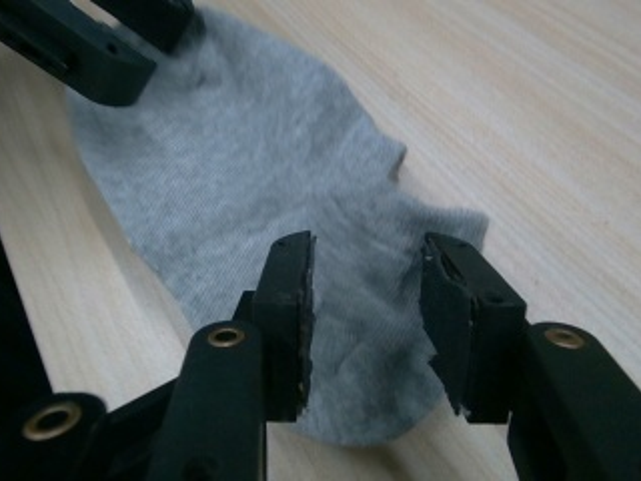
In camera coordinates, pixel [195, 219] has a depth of 13.5 cm.
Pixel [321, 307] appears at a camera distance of 10.1 cm.
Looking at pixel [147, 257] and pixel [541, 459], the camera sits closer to pixel [541, 459].
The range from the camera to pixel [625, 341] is 11.5 cm.
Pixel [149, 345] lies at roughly 13.0 cm from the camera.
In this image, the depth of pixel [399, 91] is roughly 16.4 cm.
